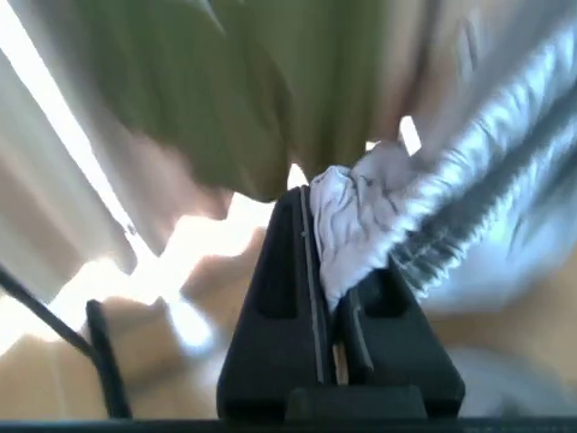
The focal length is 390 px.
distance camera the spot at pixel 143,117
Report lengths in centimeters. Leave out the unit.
66.1
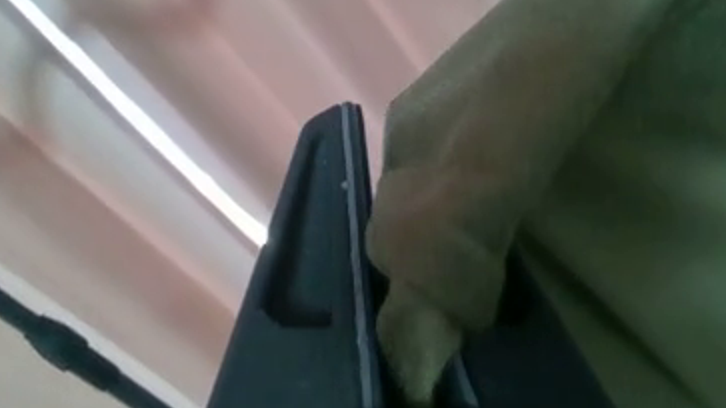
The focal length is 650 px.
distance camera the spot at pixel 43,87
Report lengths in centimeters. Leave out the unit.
61.9
